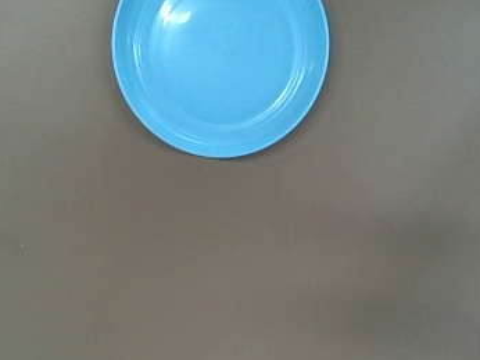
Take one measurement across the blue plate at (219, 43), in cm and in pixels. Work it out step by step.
Real size ≈ 20.3 cm
Edges: (111, 43), (329, 43)
Apparent size = 329 - 111 = 218 px
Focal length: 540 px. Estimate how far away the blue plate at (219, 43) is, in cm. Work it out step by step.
Distance from the camera = focal length · real size / apparent size = 540 · 20.3 / 218 = 50.3 cm
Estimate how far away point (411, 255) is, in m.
0.562
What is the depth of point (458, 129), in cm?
52.9
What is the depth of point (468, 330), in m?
0.581
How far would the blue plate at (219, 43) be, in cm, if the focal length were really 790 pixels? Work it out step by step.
Distance from the camera = focal length · real size / apparent size = 790 · 20.3 / 218 = 73.6 cm
